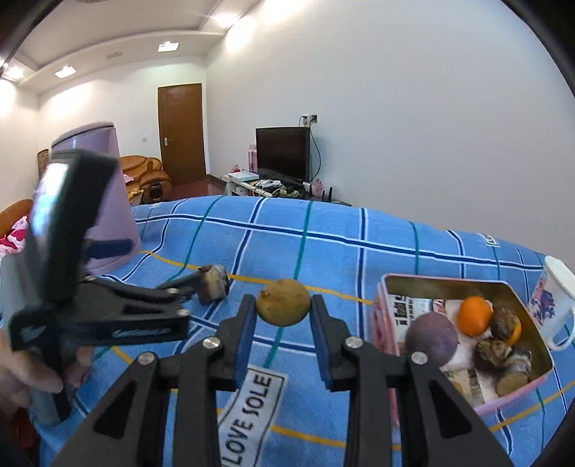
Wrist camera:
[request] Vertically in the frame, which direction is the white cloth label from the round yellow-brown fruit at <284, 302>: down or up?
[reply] Down.
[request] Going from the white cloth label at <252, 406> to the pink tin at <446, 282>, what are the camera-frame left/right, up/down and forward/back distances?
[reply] Right by 20.3 cm / up by 7.7 cm / forward by 6.1 cm.
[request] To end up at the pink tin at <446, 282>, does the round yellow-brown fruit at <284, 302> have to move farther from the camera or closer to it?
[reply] Farther.
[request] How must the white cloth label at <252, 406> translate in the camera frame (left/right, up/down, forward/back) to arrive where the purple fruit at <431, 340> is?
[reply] Right by 13.8 cm / up by 4.5 cm / back by 0.0 cm.
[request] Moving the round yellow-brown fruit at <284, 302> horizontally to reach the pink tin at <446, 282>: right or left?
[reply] Right.
